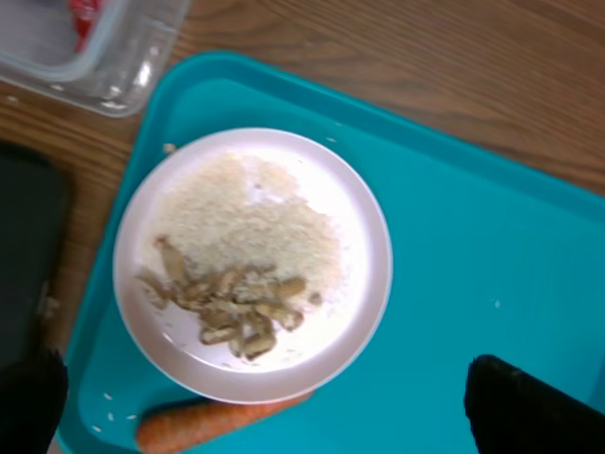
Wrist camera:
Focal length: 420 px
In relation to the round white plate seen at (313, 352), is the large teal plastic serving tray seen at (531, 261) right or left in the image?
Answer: right
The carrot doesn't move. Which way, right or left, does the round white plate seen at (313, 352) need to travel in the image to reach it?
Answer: left
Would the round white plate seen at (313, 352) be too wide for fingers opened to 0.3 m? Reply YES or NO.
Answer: NO
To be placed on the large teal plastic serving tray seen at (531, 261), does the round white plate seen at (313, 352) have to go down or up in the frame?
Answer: up
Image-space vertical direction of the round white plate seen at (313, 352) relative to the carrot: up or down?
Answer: up
